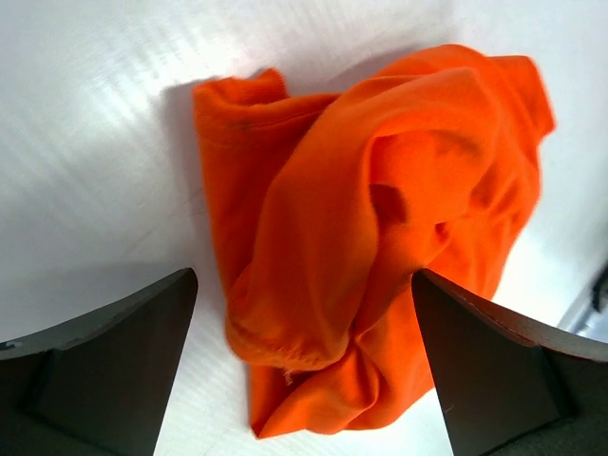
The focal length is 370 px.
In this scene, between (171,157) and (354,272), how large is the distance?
0.076m

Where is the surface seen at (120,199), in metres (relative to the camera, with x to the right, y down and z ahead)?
(-0.064, -0.012, 0.128)

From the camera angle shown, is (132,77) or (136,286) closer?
(132,77)

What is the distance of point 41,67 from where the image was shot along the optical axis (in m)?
0.105

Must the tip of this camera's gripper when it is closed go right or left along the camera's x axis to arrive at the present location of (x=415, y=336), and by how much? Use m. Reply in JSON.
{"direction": "right", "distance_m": 0.048}

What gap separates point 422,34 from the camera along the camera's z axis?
180mm

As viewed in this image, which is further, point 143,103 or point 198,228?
point 198,228

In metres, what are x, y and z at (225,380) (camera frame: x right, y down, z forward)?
(-0.039, 0.072, 0.181)

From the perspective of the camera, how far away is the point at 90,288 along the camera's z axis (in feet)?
0.433

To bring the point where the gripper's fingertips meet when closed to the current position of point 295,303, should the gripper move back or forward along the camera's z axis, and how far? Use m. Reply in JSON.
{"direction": "back", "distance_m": 0.020}

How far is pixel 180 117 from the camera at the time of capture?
0.131m

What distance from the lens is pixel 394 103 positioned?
0.115 metres

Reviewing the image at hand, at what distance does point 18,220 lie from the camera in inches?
4.48

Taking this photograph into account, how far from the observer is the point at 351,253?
117 mm

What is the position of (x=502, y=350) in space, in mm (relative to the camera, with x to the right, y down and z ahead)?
(43, 26, 82)

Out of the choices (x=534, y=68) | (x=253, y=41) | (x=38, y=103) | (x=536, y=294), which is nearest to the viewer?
(x=38, y=103)

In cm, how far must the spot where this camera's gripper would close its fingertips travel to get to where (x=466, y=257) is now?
8.0

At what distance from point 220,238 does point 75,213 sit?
0.049m

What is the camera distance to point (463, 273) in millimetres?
174

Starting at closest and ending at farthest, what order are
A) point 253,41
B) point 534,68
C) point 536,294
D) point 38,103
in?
point 38,103 < point 253,41 < point 534,68 < point 536,294

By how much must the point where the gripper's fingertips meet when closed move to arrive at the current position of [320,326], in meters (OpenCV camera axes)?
(0.007, 0.015, -0.020)

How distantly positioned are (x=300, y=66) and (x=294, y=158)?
5.3cm

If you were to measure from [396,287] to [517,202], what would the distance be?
0.297ft

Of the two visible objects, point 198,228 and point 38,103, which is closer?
point 38,103

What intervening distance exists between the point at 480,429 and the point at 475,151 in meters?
0.087

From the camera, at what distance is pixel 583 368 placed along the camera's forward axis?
5.8 centimetres
